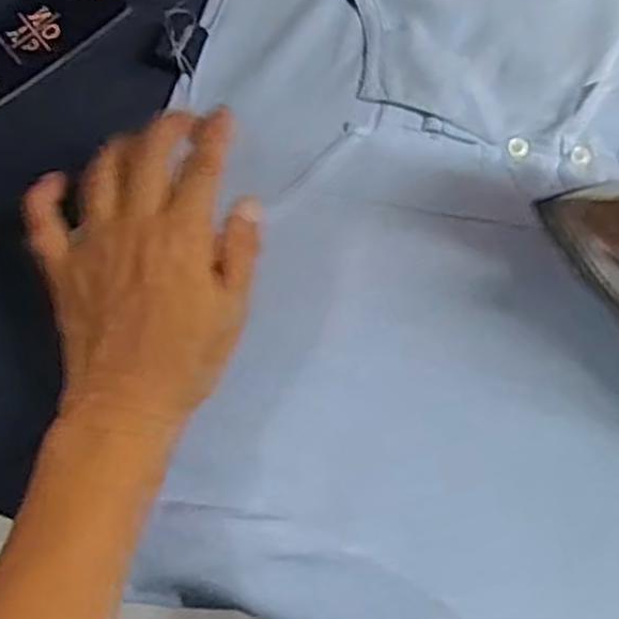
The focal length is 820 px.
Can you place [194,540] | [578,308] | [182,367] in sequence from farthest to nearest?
[578,308] → [194,540] → [182,367]

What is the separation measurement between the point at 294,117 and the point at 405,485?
19.5 cm

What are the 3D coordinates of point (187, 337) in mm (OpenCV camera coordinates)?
(-49, 11, 331)

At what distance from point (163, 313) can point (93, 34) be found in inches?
7.58

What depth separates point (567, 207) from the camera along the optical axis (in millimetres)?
374

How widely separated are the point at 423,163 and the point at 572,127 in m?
0.079

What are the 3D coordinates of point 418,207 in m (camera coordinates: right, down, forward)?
(0.055, -0.051, 0.417)

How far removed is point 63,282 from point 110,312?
26 mm

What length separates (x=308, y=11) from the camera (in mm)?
445

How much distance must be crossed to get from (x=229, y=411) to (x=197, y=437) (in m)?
0.019

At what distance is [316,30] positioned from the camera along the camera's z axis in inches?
17.45

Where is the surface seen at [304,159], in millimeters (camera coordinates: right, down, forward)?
(-3, -77, 420)

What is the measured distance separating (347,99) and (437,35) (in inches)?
2.41

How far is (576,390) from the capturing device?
15.81 inches

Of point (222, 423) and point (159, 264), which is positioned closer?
point (159, 264)

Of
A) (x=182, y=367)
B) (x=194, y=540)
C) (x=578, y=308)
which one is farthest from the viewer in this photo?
(x=578, y=308)

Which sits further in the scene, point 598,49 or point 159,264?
point 598,49

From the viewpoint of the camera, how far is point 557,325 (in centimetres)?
40.7

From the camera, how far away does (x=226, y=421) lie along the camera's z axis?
0.378 meters

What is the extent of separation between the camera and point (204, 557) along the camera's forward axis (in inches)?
14.66

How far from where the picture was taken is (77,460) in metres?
0.315

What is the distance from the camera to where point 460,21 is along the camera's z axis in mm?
443
